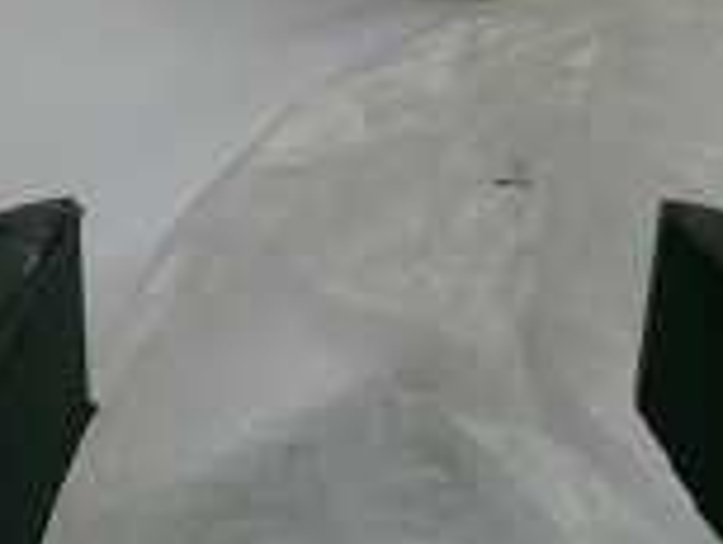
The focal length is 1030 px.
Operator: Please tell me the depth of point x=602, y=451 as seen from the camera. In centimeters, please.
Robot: The depth is 16.1 centimeters.
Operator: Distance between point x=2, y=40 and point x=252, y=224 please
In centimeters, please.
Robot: Close to 7.0 centimeters.
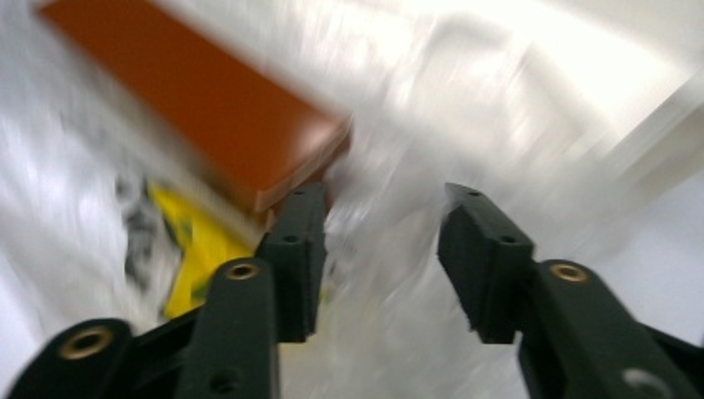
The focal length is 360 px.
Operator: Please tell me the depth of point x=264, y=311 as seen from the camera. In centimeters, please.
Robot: The depth is 5.8 centimeters.
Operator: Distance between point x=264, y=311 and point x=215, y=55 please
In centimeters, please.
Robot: Close to 14.4 centimeters.
